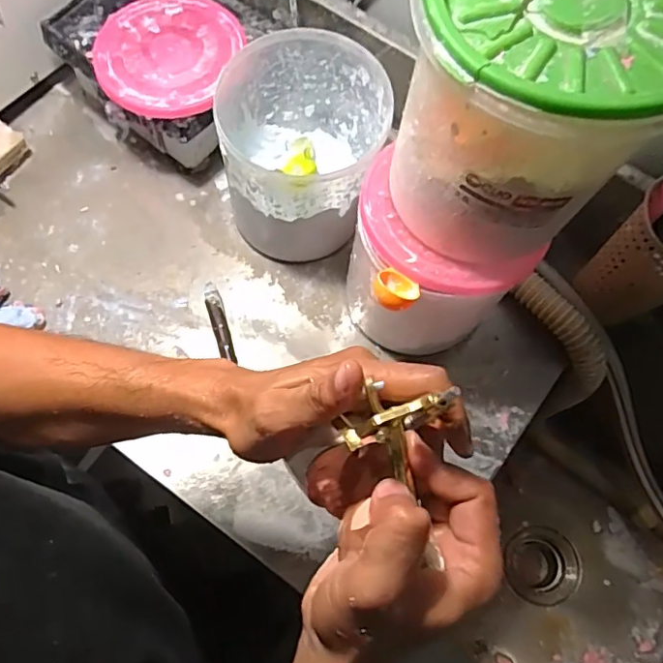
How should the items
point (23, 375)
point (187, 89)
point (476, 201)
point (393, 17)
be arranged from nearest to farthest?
point (23, 375) → point (476, 201) → point (187, 89) → point (393, 17)

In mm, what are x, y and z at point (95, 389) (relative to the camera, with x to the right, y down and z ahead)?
(-148, 38, 323)

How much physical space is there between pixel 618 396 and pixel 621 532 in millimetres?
281

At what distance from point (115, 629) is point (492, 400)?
0.422m

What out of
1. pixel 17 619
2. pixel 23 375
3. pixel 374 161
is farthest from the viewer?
pixel 374 161

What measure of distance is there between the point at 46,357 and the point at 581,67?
34.4cm

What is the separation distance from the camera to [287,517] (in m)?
0.515

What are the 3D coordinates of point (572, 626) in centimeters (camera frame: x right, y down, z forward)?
(34.2, 42.9, 77.9)

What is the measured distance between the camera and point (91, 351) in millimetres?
338

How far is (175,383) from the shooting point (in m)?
0.321

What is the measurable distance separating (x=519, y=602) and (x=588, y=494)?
0.640 ft

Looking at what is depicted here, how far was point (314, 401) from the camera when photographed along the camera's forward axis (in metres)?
0.261

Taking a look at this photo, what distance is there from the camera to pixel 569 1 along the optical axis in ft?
1.113

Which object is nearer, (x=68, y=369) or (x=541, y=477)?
(x=68, y=369)

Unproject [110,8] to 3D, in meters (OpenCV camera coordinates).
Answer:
(-0.243, -0.343, 0.617)

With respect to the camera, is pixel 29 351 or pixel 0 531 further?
pixel 29 351

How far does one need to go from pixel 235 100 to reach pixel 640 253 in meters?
0.400

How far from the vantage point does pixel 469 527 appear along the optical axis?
0.259 metres

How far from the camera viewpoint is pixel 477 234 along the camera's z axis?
1.364 feet

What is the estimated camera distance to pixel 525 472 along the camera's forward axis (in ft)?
2.799

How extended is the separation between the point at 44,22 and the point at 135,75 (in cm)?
13.6

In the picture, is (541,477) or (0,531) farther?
(541,477)

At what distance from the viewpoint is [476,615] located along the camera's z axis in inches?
30.21
